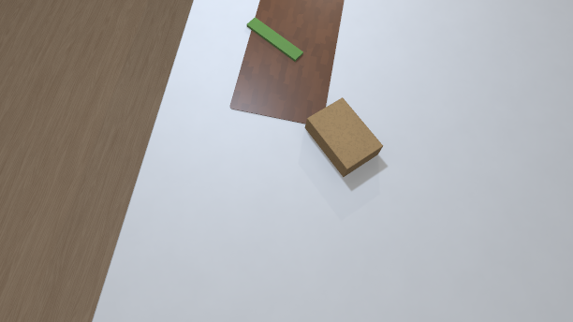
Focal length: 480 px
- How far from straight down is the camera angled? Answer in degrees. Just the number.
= 23
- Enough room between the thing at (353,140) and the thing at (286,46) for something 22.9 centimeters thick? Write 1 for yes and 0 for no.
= 0
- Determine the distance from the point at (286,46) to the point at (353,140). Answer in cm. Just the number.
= 29.3
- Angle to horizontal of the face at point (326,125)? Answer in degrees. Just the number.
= 0
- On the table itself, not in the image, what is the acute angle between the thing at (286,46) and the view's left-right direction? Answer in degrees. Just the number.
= 40
